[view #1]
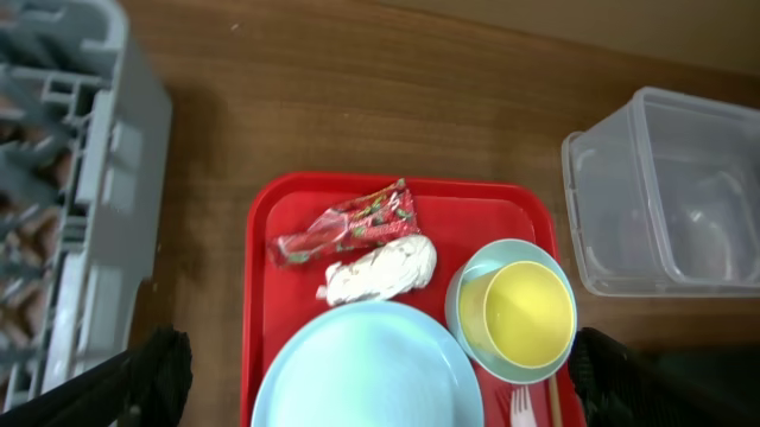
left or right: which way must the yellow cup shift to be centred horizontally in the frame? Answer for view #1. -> left
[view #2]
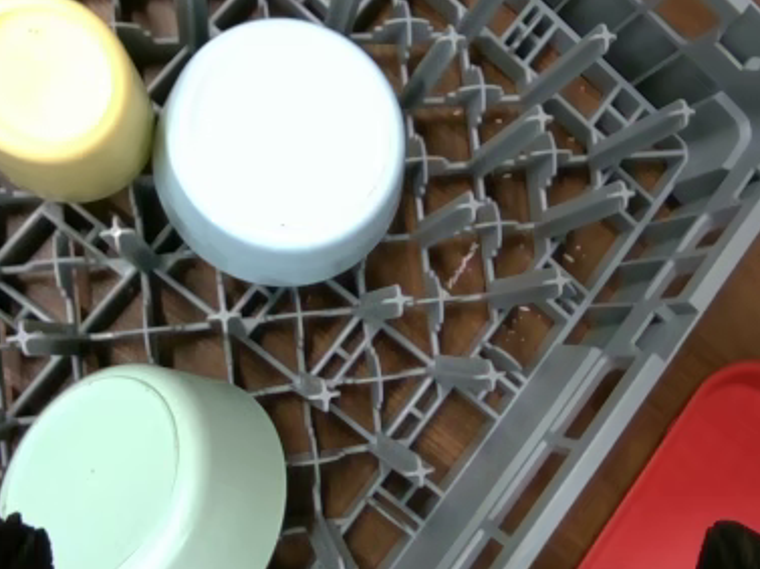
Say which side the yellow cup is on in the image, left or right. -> left
